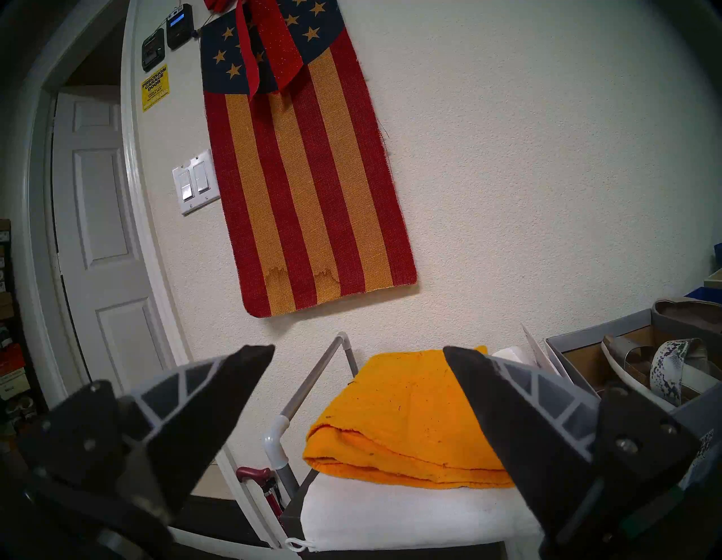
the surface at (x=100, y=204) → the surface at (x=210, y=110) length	104.0 cm
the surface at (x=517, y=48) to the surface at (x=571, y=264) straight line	40.1 cm
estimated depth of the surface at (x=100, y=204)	106.7 cm
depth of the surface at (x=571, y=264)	43.3 cm
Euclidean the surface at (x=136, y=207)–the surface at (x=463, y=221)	74.6 cm
